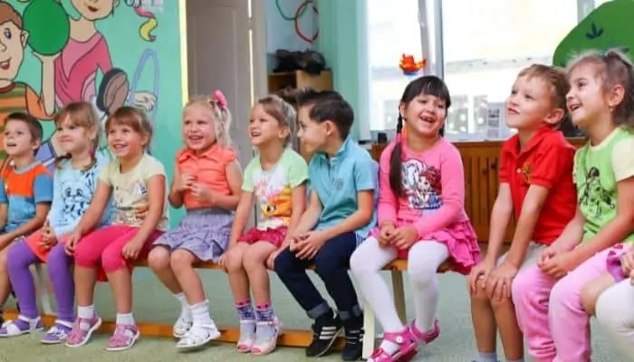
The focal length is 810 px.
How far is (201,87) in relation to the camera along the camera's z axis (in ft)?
18.2

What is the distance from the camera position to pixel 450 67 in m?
5.70

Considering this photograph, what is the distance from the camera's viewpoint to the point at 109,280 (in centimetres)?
258

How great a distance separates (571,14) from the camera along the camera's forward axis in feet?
16.9

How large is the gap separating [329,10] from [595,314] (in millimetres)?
4635

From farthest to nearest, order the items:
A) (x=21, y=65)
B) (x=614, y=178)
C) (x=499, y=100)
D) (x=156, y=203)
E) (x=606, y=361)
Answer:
(x=499, y=100), (x=21, y=65), (x=156, y=203), (x=606, y=361), (x=614, y=178)

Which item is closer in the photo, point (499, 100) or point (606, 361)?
point (606, 361)

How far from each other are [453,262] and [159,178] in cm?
104

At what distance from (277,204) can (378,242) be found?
1.36ft

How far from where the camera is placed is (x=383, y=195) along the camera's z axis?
2264 mm

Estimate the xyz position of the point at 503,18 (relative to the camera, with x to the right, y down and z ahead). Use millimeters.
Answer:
(1262, -1102, 5477)

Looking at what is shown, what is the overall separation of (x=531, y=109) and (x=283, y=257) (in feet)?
2.65

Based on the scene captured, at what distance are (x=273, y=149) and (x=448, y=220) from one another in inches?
25.7

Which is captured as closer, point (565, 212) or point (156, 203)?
point (565, 212)

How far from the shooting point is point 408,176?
7.31 feet

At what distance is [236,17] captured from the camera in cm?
542

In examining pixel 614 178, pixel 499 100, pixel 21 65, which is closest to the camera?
pixel 614 178

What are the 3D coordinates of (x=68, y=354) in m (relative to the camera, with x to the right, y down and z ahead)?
(-0.76, 0.53, 2.46)

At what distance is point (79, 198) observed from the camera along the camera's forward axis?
2.80m

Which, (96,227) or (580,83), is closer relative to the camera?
(580,83)

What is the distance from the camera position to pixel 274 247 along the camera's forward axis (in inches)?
93.2

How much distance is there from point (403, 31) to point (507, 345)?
4.26 meters

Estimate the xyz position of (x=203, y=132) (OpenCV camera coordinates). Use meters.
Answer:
(-0.37, -0.16, 2.61)
